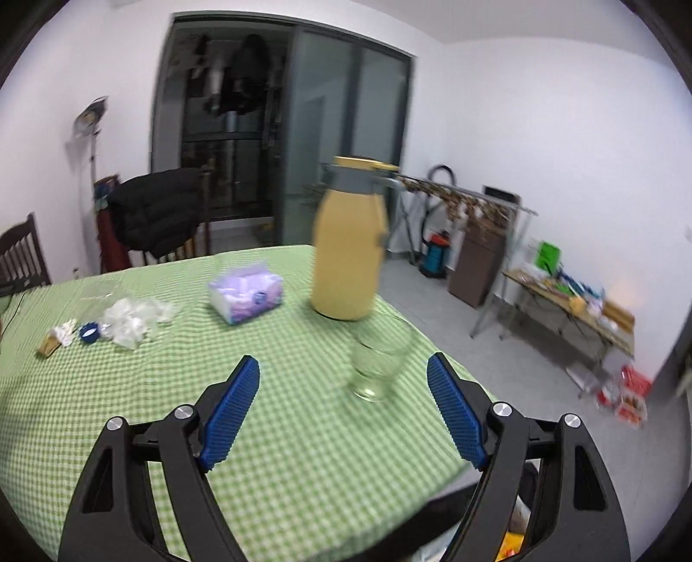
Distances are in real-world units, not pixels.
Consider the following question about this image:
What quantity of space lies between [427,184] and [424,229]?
75.1 cm

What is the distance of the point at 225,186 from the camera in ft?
10.537

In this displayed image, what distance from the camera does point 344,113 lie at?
6.505 ft

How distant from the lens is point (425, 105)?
221.3 centimetres

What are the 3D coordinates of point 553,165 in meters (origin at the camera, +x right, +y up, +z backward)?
(1.658, 0.959, -1.456)

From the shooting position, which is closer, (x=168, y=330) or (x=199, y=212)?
(x=168, y=330)

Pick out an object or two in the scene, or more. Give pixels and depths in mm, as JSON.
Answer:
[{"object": "flask", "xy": [348, 246], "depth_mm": 466}]

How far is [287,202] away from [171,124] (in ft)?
7.004

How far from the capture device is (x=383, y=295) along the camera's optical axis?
85.69 inches

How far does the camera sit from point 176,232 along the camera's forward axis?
97.2cm

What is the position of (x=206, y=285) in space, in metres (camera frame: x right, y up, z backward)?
(-0.329, 0.002, -0.579)

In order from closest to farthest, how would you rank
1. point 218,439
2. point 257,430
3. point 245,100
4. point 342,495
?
point 218,439
point 342,495
point 257,430
point 245,100

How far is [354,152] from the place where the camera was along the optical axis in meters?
2.226

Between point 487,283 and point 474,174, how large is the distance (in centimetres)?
106.4

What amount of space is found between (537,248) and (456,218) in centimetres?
78.9

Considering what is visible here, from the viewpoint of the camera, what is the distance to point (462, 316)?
1.982m

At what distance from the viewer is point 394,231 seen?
280.6 centimetres

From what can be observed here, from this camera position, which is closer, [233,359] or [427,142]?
[233,359]
